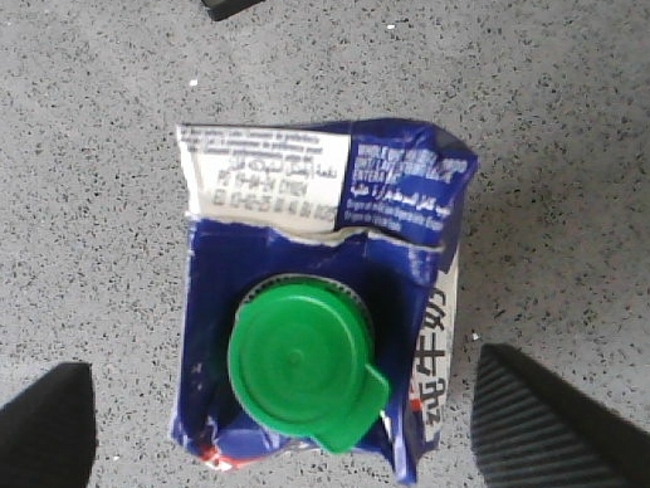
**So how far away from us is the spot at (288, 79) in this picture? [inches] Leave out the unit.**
14.0

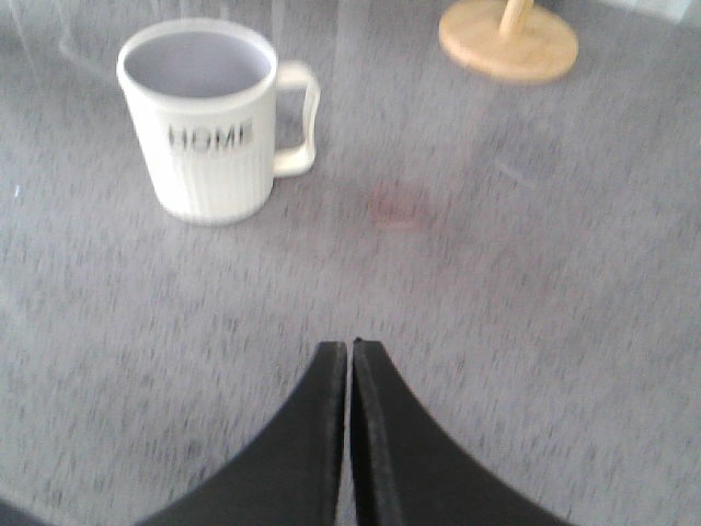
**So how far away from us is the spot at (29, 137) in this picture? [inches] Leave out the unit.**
14.4

